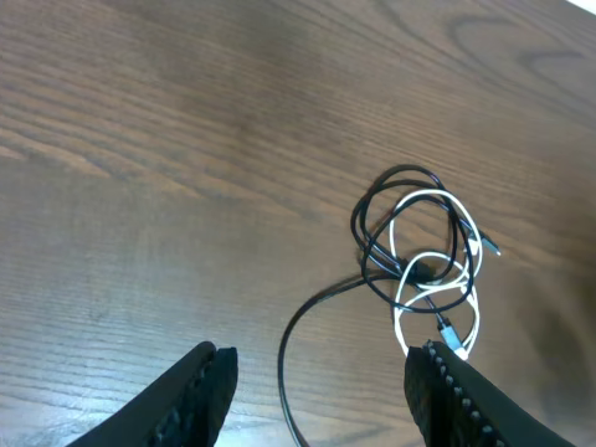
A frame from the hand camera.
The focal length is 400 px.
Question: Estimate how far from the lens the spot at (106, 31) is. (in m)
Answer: Maybe 0.347 meters.

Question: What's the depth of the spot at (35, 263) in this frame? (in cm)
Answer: 31.8 centimeters.

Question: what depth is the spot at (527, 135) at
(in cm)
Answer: Close to 45.7 centimeters.

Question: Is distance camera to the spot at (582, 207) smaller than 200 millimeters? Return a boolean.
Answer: False

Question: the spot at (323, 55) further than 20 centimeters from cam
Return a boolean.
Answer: True

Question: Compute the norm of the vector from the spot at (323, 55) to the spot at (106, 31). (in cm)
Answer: About 19.3 centimeters, straight-line.

